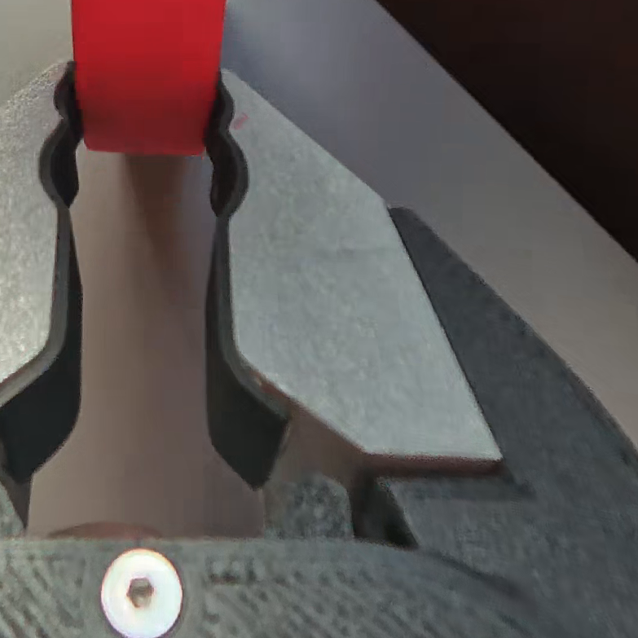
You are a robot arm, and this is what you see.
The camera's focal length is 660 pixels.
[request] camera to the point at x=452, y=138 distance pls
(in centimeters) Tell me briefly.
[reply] The point at x=452, y=138 is at a depth of 19.1 centimeters.
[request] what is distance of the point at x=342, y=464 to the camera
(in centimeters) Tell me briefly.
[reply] The camera sees the point at x=342, y=464 at a depth of 7.2 centimeters.
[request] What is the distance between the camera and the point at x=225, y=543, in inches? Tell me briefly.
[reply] The depth of the point at x=225, y=543 is 2.3 inches.
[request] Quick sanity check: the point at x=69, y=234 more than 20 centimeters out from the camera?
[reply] No.
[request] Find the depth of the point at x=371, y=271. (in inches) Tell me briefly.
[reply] From the viewpoint of this photo, the point at x=371, y=271 is 3.5 inches away.
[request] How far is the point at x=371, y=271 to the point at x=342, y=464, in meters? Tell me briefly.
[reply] distance from the point at x=371, y=271 to the point at x=342, y=464 is roughly 0.027 meters
